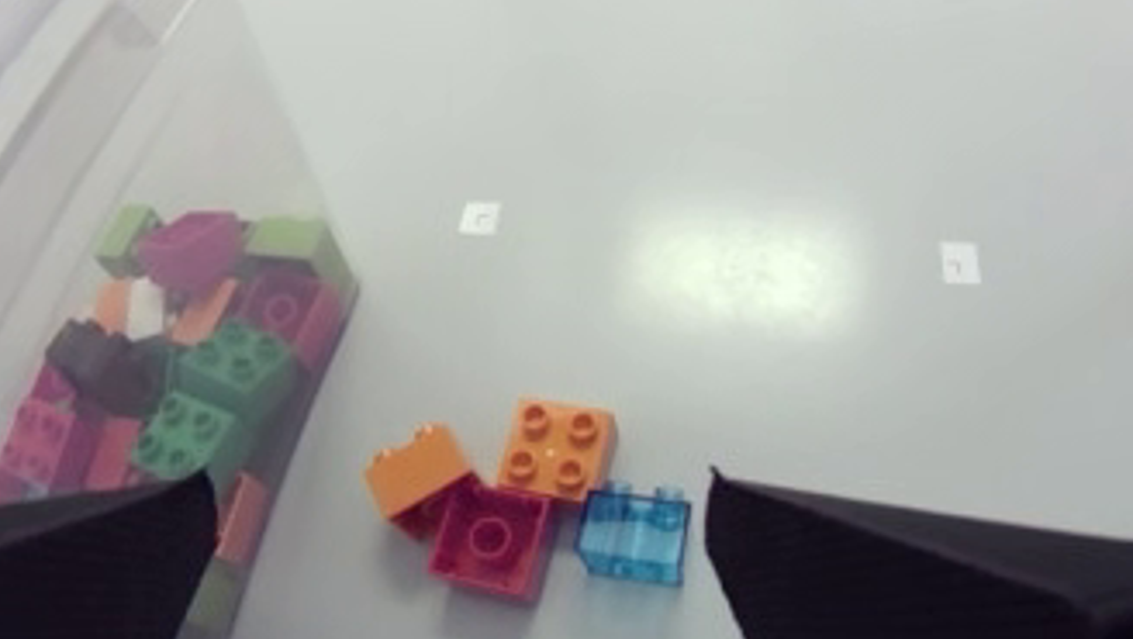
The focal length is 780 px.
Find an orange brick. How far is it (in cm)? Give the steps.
Position in the image: (554, 457)
Endpoints: (509, 439), (610, 460)
Apparent span = √((610 - 509)² + (460 - 439)²) = 103 px
Actual span ≈ 3.3 cm
Depth = focal length · actual span / apparent span = 780 · 3.3 / 103 = 25.0 cm
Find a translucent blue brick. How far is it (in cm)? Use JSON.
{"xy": [633, 537], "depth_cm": 21.3}
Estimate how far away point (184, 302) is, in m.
0.214
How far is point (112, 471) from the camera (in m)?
0.190
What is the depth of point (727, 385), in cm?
25.8
